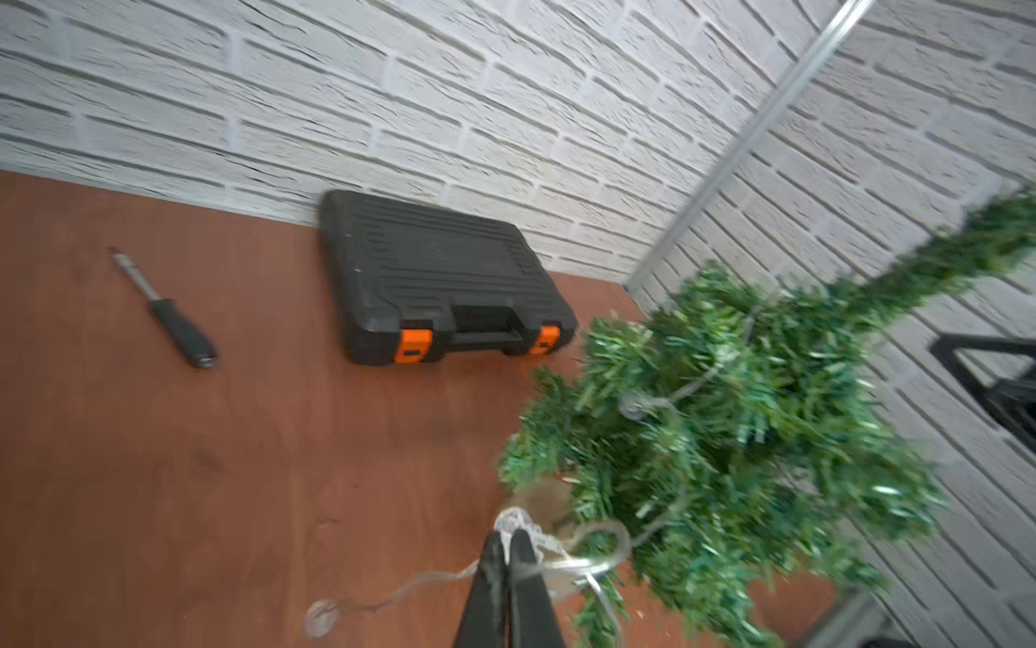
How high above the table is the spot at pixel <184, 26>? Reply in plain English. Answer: The spot at pixel <184, 26> is 0.177m above the table.
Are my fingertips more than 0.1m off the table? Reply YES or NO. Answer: YES
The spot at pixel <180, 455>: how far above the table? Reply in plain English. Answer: The spot at pixel <180, 455> is 0.000m above the table.
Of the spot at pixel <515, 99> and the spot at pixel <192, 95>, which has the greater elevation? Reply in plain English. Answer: The one that's higher is the spot at pixel <515, 99>.
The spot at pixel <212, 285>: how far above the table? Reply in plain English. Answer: Relative to the table, the height of the spot at pixel <212, 285> is 0.000m.
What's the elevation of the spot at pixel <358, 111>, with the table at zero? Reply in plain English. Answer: The spot at pixel <358, 111> is 0.151m above the table.
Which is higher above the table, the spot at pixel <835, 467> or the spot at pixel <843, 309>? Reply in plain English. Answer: Of the spot at pixel <835, 467> and the spot at pixel <843, 309>, the spot at pixel <843, 309> is higher.
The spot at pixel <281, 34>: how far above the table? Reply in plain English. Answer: Relative to the table, the height of the spot at pixel <281, 34> is 0.206m.
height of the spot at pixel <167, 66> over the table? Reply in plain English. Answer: The spot at pixel <167, 66> is 0.131m above the table.
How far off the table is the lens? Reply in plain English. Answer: The camera is 0.380m above the table.
